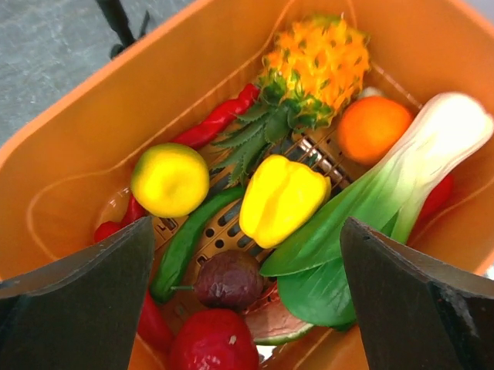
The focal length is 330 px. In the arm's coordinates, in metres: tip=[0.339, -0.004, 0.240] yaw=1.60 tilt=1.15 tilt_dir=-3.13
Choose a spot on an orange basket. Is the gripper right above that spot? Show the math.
Orange basket: at (55, 179)
Spot straight below the gripper: (243, 251)
Gap right in the picture ≈ -0.150 m
Gap up in the picture ≈ 0.051 m
Picture right, in the arm's axes = (cos(yaw), sin(yaw)) = (cos(1.60), sin(1.60)) = (-0.029, 1.000)
Picture up, in the arm's axes = (-sin(yaw), cos(yaw)) = (-1.000, -0.029)
Move = gap right × picture right + gap up × picture up = -0.150 × (-0.029, 1.000) + 0.051 × (-1.000, -0.029) = (-0.047, -0.151) m
New position = tip + move = (0.339, -0.004) + (-0.047, -0.151) = (0.292, -0.155) m
Length of the move = √((-0.047)² + (-0.151)²) = 0.158 m
Lined up (within 0.02 m)? 0.158 ≥ 0.02, so no
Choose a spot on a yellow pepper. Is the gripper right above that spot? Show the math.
Yellow pepper: at (287, 192)
Spot straight below the gripper: (243, 251)
Gap right in the picture ≈ 0.038 m
Gap up in the picture ≈ 0.050 m
Picture right, in the arm's axes = (cos(yaw), sin(yaw)) = (cos(1.60), sin(1.60)) = (-0.029, 1.000)
Picture up, in the arm's axes = (-sin(yaw), cos(yaw)) = (-1.000, -0.029)
Move = gap right × picture right + gap up × picture up = 0.038 × (-0.029, 1.000) + 0.050 × (-1.000, -0.029) = (-0.051, 0.037) m
New position = tip + move = (0.339, -0.004) + (-0.051, 0.037) = (0.288, 0.033) m
Length of the move = √((-0.051)² + 0.037²) = 0.063 m
Lined up (within 0.02 m)? 0.063 ≥ 0.02, so no
